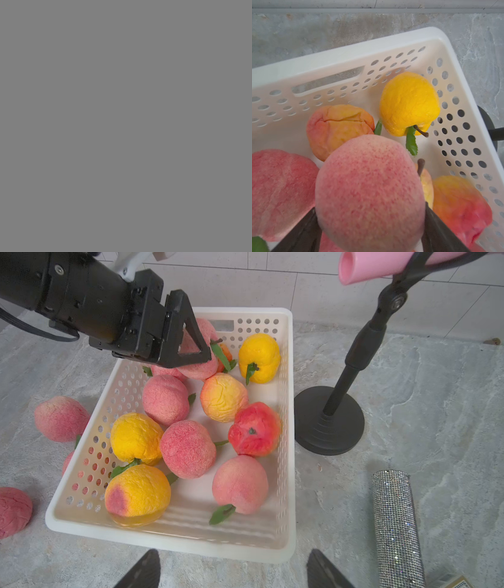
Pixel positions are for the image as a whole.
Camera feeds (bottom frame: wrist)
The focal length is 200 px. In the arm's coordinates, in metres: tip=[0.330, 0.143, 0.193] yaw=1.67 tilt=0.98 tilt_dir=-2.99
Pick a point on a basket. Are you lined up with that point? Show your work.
Basket: at (171, 540)
Going straight down, the gripper lands at: (243, 561)
Offset right in the picture: about -0.067 m
Offset up in the picture: about 0.016 m
Picture right, in the arm's axes = (cos(yaw), sin(yaw)) = (cos(1.67), sin(1.67)) = (-0.099, 0.995)
Picture up, in the arm's axes = (-sin(yaw), cos(yaw)) = (-0.995, -0.099)
Move = offset right * picture right + offset up * picture up = -0.067 * (-0.099, 0.995) + 0.016 * (-0.995, -0.099) = (-0.009, -0.068) m
New position = tip + move = (0.330, 0.143) + (-0.009, -0.068) = (0.321, 0.075) m
Distance to move = sqrt((-0.009)^2 + (-0.068)^2) = 0.069 m
Lined up (within 0.02 m)? 0.069 >= 0.02, so no
